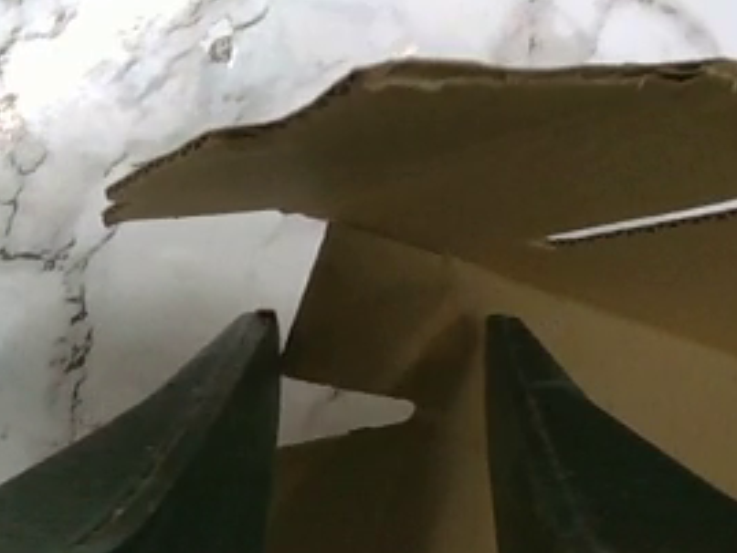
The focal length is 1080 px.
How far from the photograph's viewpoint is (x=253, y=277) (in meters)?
0.180

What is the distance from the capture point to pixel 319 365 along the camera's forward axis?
0.526 ft

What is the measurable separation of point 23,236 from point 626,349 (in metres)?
0.094

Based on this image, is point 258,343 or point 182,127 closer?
point 258,343

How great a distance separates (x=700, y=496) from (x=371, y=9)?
12.8 centimetres

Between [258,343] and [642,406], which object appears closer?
[258,343]

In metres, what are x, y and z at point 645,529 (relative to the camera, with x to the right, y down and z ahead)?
(0.020, 0.018, 0.077)

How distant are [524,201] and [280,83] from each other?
0.262ft

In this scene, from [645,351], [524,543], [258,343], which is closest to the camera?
[524,543]

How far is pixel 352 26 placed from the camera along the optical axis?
191 mm

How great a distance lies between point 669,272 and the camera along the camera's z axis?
132 mm

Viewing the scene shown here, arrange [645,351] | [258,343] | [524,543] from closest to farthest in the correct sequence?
[524,543], [258,343], [645,351]

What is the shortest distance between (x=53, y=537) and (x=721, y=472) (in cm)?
12.8

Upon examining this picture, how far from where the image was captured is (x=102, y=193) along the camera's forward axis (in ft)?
0.562

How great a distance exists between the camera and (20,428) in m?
0.165

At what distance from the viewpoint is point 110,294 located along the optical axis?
0.171 meters

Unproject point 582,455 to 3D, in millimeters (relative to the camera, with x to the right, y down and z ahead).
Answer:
(19, 16, 95)

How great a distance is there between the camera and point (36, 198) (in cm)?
16.8

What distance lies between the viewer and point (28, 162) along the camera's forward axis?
168 millimetres

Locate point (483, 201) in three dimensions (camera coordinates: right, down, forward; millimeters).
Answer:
(13, -9, 120)

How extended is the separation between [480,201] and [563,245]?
0.017m

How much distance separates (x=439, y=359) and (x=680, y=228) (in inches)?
2.26

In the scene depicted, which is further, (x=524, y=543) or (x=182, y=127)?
(x=182, y=127)
